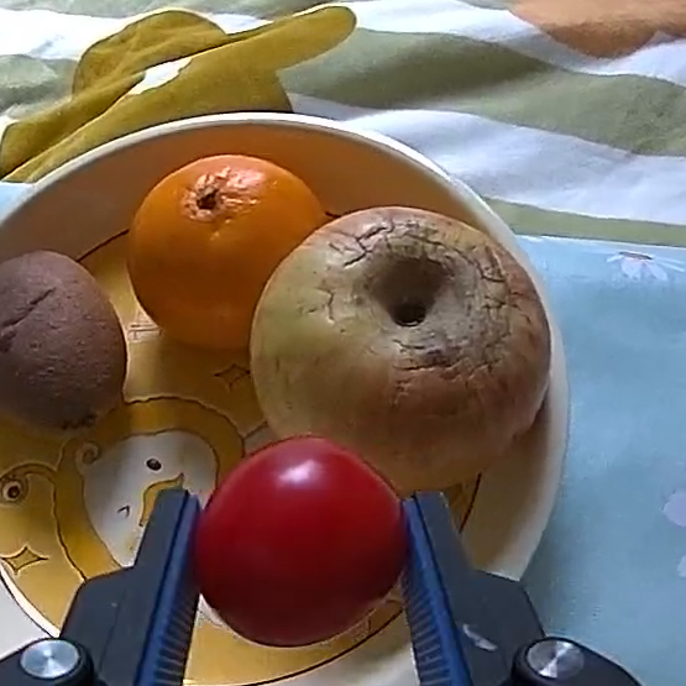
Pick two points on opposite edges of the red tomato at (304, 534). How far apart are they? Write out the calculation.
Physical size ≈ 3.0 cm
Endpoints: (222, 618), (371, 468)
Size in pixels = √((371 - 222)² + (618 - 468)²) = 211 px
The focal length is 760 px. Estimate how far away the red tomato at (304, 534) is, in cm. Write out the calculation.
Depth = focal length · physical size / size in pixels = 760 · 3.0 / 211 = 10.8 cm
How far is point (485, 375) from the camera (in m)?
0.159
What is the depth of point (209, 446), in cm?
22.1
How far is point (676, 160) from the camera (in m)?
0.490
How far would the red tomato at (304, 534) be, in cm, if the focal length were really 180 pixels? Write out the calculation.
Depth = focal length · physical size / size in pixels = 180 · 3.0 / 211 = 2.6 cm
